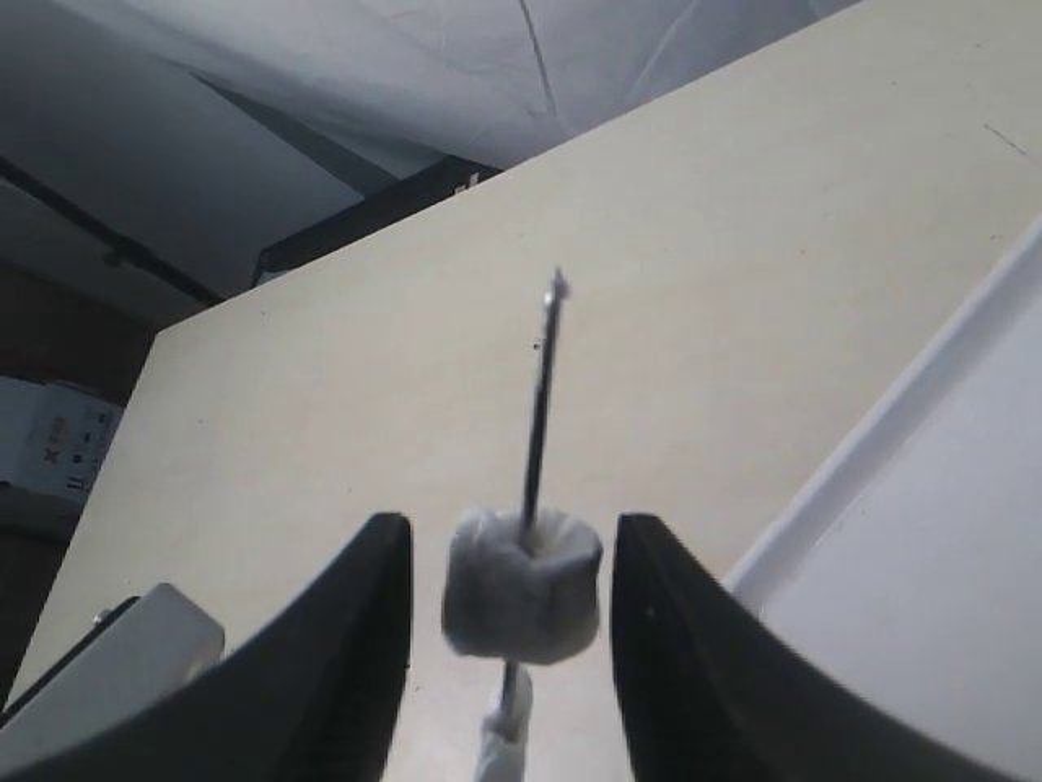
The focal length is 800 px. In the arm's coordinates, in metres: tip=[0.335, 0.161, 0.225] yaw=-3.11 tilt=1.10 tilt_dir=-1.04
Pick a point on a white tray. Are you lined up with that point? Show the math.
White tray: at (899, 571)
Where the gripper would land if lowered vertically: (537, 577)
Gap right in the image ≈ -0.016 m (measured in the arm's xy plane; from this camera angle, the point appears right of the landing spot)
Gap up in the image ≈ 0.059 m
Image right, in the arm's axes = (cos(yaw), sin(yaw)) = (cos(-3.11), sin(-3.11)) = (-1.000, -0.032)
Image up, in the arm's axes = (-sin(yaw), cos(yaw)) = (0.032, -1.000)
Move = gap right × image right + gap up × image up = -0.016 × (-1.000, -0.032) + 0.059 × (0.032, -1.000) = (0.018, -0.058) m
Goal = tip + move = (0.335, 0.161) + (0.018, -0.058) = (0.353, 0.103) m
Length of the move = √(0.018² + (-0.058)²) = 0.061 m
Lined up (within 0.02 m)? 0.061 ≥ 0.02, so no
